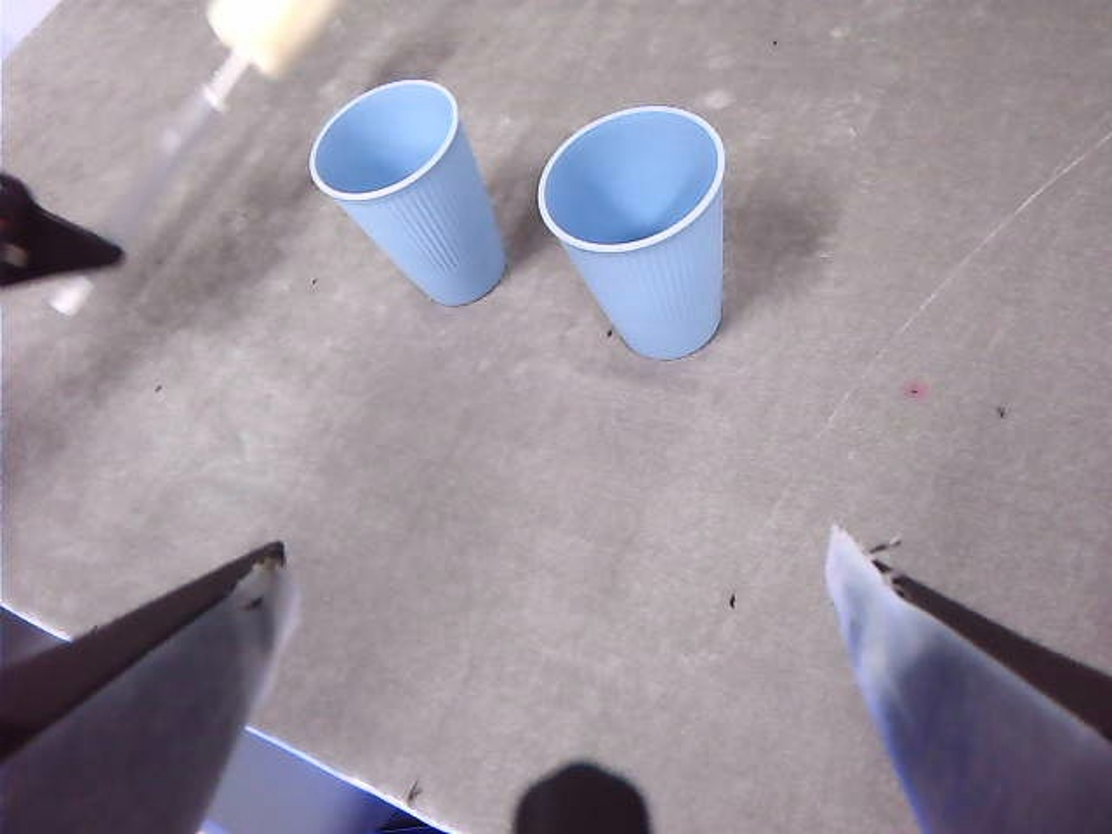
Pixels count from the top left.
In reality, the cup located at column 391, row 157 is 71 millimetres wide.
